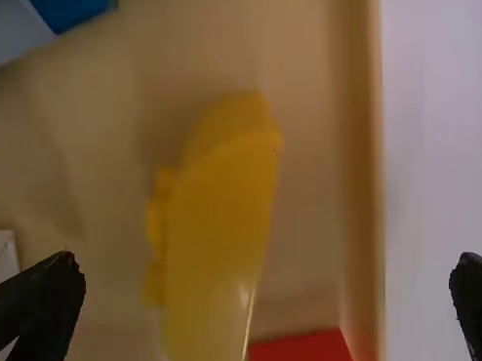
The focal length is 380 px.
### What is the projected distance from the fingertips to the red block at <303, 351> along the approach direction in metres?
0.008 meters

### What is the lateral distance, with direction, from the gripper tips to the tray at <363, 93> in metres?
Right: 0.026 meters

### Using the camera on my hand, how far up or down is the red block at <303, 351> from where I point in metres?
Down: 0.043 meters

### I'm aiming for the red block at <303, 351>: left or right from here?
Right

### From the fingertips, how far forward (along the gripper axis) is the tray at <363, 93> in metres?
0.025 meters

### Looking at the wrist camera feed, what's the up/down separation between the tray at <363, 93> and the gripper's pointing line in metres?
Up: 0.039 meters

